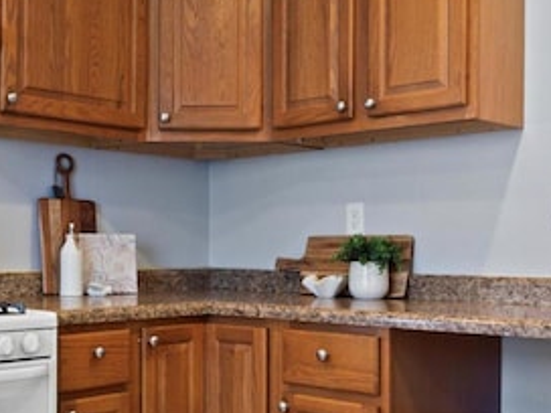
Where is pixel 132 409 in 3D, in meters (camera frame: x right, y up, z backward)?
(-0.40, -0.57, -2.33)

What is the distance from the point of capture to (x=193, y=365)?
8.19ft

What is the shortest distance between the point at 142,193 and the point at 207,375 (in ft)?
2.91

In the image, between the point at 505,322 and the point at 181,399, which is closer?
the point at 505,322

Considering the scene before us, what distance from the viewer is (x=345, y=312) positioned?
2227 millimetres

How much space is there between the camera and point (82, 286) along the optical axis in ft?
9.11

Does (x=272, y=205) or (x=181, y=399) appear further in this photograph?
(x=272, y=205)

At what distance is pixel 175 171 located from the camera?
3270 mm

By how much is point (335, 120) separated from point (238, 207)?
2.48 feet

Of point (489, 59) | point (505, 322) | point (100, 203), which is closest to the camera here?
point (505, 322)

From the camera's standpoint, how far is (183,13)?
2.87 metres

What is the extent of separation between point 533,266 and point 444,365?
0.42m

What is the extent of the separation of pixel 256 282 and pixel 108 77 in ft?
3.18

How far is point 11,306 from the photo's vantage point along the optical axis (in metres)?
2.10

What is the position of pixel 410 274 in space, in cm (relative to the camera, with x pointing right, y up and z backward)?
(42, -22, -275)

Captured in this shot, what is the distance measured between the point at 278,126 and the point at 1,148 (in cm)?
92

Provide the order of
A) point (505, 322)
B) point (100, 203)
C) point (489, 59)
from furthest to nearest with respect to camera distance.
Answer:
1. point (100, 203)
2. point (489, 59)
3. point (505, 322)

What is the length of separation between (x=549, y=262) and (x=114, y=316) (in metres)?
1.24

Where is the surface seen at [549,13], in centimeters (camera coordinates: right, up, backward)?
(77, 55, -251)

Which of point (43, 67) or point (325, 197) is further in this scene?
point (325, 197)

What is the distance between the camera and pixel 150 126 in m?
2.86

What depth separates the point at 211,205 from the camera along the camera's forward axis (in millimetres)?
3392

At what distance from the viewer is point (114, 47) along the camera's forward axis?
2756 mm
